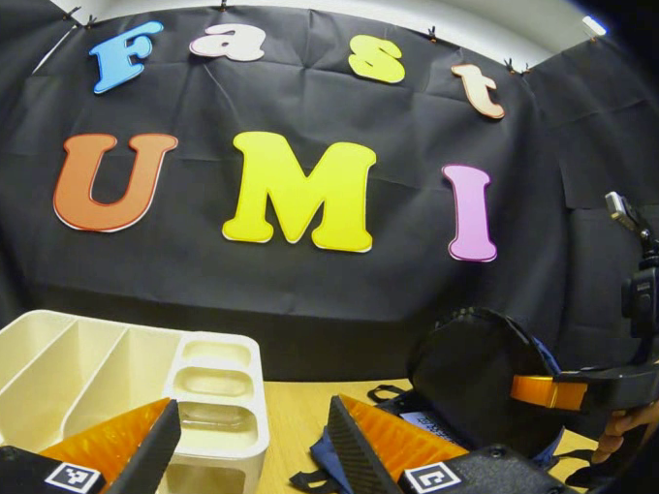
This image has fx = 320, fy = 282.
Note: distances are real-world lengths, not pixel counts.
From the point at column 213, row 464 to the point at column 255, row 205 it is 57.5 centimetres.
The camera's distance to the point at column 355, row 419 comes out to 11.8 centimetres.
The point at column 213, row 464 lies at roughly 16.8 centimetres from the camera.
